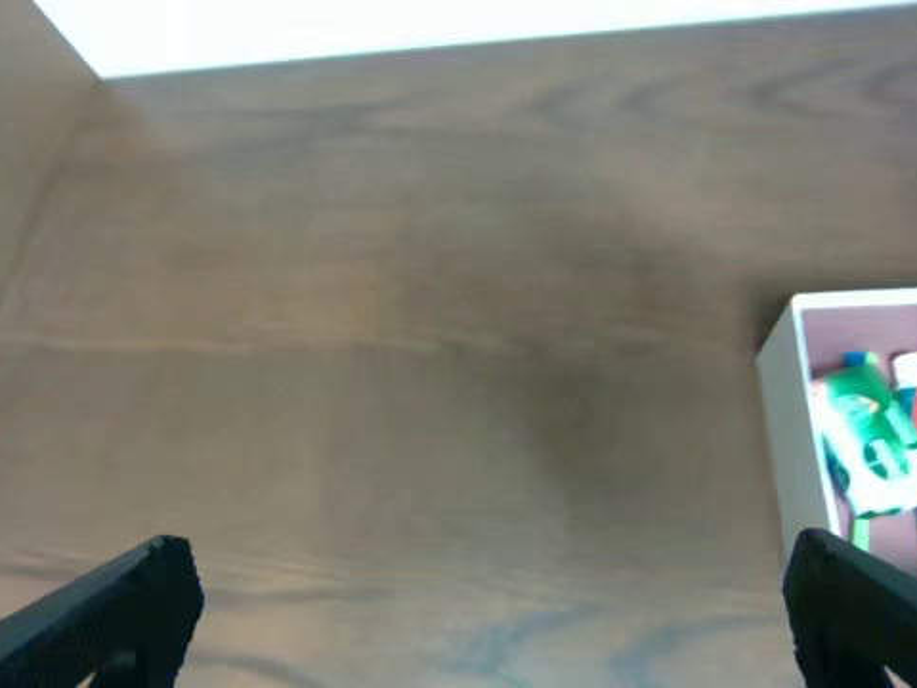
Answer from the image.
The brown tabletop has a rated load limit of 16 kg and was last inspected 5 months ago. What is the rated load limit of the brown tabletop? The rated load limit of the brown tabletop is 16 kg.
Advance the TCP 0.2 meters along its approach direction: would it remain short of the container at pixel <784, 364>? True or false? True.
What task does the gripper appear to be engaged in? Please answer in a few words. Putting items into or taking them from a box
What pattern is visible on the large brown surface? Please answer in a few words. Wood grain
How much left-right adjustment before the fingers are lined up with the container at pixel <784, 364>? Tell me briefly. Best guess: 0.192 meters to the right.
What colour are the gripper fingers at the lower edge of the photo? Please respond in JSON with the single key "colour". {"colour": "black"}
